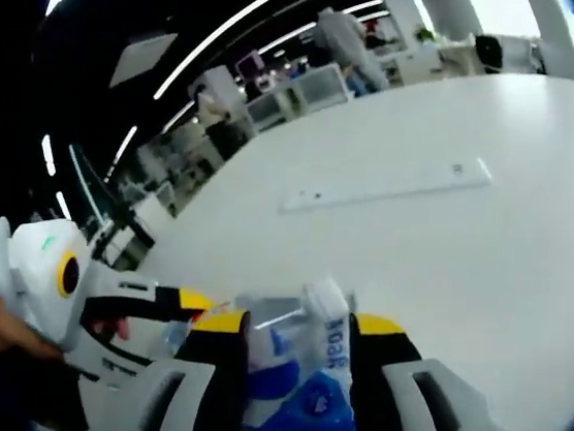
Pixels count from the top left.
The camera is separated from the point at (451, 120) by 28.5 centimeters.
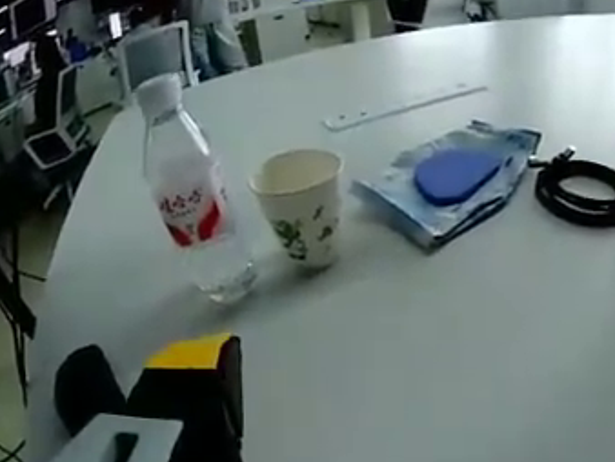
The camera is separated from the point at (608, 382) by 16.9 centimeters.
